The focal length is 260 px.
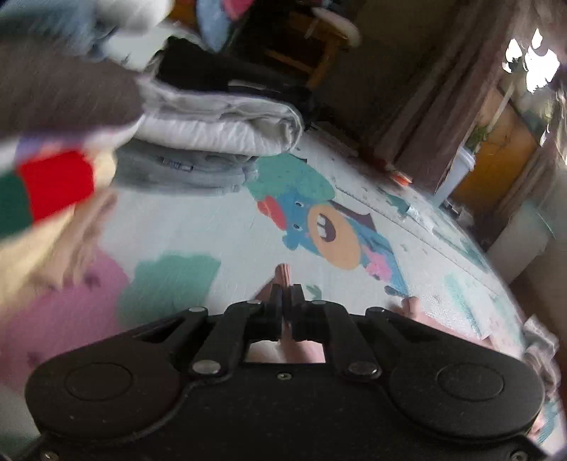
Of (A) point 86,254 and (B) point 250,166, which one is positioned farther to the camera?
(B) point 250,166

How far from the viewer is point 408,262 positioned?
19.00 inches

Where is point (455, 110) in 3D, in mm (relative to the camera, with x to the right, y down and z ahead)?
(586, -409, 697)

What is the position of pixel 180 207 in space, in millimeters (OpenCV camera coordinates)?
(-125, -26, 297)

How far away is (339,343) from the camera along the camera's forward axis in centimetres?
7.1

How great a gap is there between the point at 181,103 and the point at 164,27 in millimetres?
455

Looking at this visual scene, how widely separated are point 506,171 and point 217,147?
2.137m

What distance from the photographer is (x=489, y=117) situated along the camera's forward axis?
1171mm

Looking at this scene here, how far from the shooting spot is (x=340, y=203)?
1.751 feet

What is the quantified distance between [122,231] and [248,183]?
0.229m

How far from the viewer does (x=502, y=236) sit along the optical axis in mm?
1235

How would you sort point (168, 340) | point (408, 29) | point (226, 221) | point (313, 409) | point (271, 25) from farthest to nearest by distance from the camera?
point (408, 29) → point (271, 25) → point (226, 221) → point (168, 340) → point (313, 409)

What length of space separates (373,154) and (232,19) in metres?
0.806

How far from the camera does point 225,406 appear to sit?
4.7 cm

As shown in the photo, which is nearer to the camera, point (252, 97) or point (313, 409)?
point (313, 409)

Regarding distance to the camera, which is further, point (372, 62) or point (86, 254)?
point (372, 62)

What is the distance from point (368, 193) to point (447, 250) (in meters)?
0.315

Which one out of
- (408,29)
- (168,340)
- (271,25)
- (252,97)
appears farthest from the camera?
(408,29)

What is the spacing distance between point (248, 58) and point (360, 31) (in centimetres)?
71.8

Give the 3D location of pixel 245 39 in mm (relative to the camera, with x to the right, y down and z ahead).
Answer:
(-156, -747, 832)

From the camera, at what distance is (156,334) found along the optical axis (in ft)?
0.244

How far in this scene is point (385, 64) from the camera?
112.5 centimetres

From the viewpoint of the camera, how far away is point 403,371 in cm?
5.3
